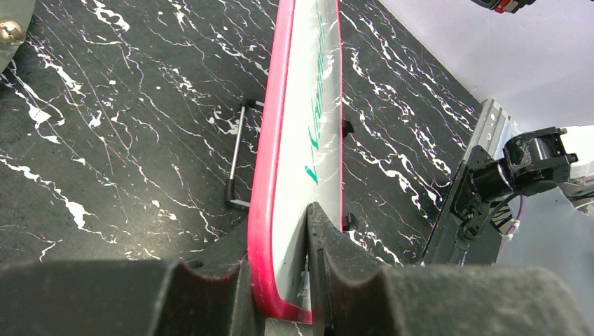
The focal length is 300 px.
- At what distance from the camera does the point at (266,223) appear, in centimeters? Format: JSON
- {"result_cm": 8.3}
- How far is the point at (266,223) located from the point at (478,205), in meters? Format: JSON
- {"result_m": 0.550}
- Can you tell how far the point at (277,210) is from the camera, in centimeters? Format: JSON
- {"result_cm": 8.9}
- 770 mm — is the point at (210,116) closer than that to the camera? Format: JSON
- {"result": true}
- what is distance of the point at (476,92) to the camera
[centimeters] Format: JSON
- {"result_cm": 70.7}
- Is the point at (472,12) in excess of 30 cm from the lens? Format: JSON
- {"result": true}
